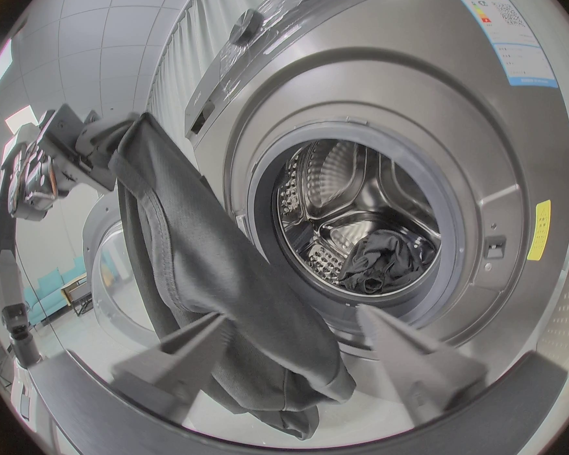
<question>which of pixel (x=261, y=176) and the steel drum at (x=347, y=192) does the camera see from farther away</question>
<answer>the steel drum at (x=347, y=192)</answer>
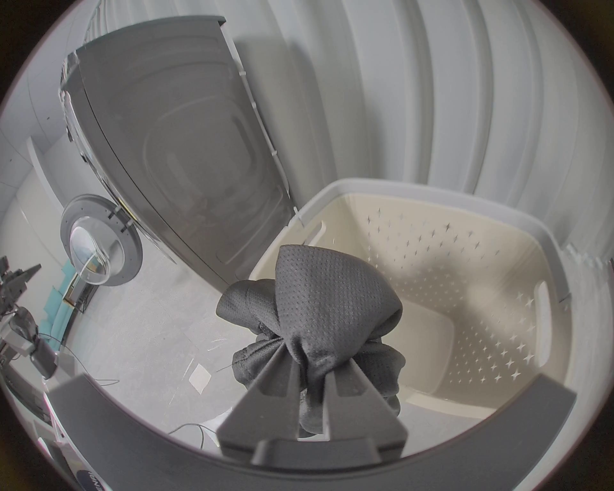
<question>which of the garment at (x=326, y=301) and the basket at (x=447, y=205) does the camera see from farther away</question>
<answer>the basket</answer>
